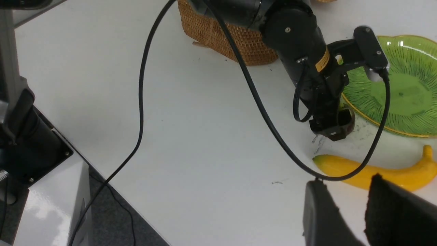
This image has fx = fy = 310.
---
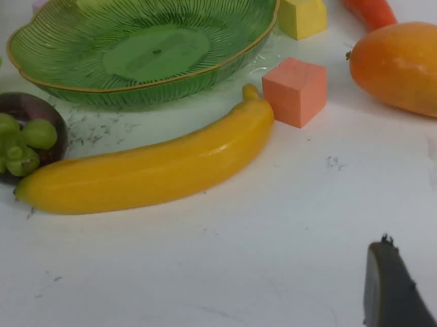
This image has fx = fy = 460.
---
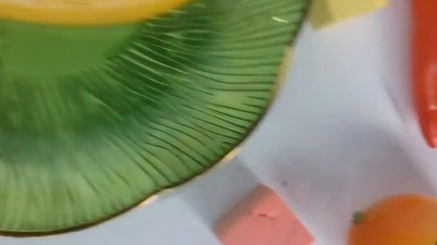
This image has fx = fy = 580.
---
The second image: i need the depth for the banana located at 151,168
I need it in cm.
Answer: 28.9
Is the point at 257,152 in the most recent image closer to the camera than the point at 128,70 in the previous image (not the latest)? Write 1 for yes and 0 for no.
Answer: 1
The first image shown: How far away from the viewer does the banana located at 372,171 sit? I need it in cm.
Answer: 46.5
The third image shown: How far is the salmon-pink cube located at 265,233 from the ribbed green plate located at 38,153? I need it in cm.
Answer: 11.5
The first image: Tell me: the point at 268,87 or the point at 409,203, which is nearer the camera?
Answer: point at 409,203
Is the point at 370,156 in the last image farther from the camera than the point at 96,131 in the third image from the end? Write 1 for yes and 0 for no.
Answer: 0
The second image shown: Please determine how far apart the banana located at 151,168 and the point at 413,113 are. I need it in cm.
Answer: 19.2
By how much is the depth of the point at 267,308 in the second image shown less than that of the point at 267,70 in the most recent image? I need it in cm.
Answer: 3.6
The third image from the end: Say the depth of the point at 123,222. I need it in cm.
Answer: 126.4
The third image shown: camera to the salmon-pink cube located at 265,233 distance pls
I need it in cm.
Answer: 28.2
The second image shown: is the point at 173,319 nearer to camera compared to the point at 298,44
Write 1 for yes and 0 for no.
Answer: 1
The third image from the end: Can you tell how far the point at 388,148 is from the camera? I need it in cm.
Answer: 51.5
